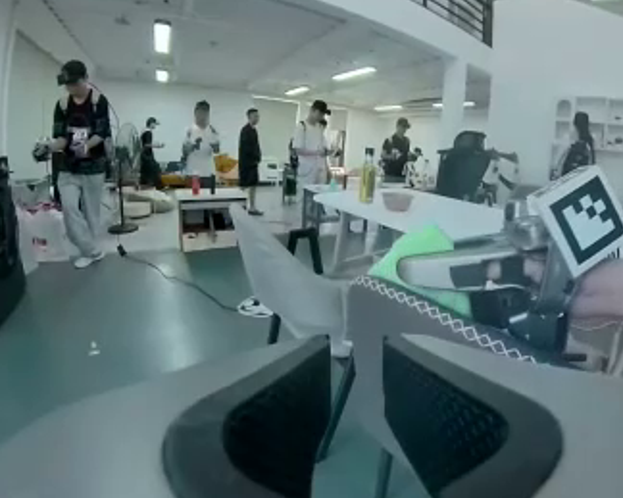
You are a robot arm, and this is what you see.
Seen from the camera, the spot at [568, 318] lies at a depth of 0.2 m.
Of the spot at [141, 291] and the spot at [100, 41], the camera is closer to the spot at [141, 291].
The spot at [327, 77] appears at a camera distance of 4.8 m.
